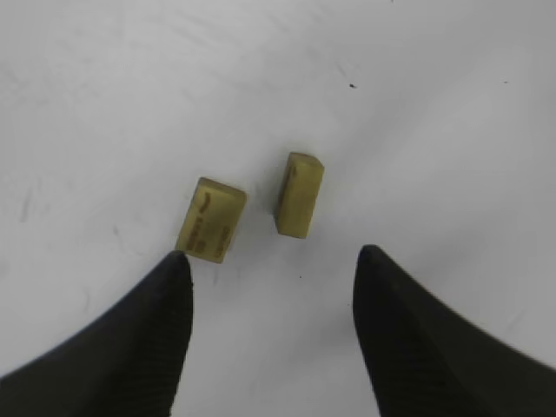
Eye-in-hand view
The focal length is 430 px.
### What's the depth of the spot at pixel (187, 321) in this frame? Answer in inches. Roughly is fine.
About 4 inches

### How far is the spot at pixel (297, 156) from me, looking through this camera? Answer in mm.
About 177 millimeters

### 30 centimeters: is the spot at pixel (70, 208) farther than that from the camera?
Nope

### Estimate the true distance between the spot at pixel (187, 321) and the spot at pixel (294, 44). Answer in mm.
About 116 millimeters

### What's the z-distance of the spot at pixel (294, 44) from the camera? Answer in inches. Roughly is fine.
About 7 inches

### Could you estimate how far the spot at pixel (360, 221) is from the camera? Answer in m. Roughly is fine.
About 0.20 meters

